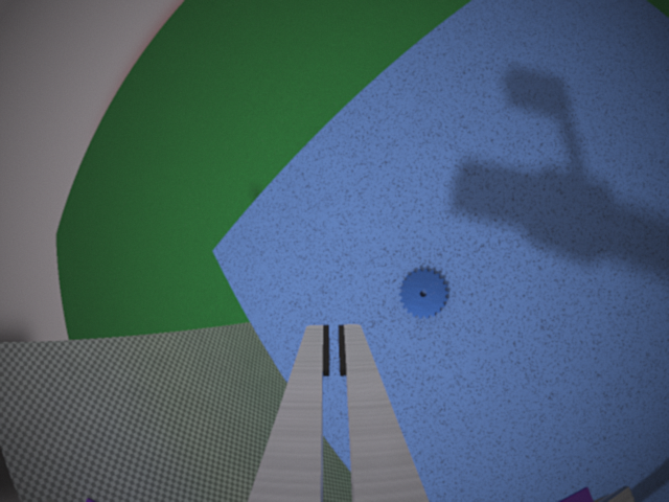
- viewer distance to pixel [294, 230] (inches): 15.3
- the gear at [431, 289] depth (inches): 11.7
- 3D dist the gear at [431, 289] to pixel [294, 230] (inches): 7.5
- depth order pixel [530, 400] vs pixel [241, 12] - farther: pixel [241, 12]
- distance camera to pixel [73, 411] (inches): 11.8
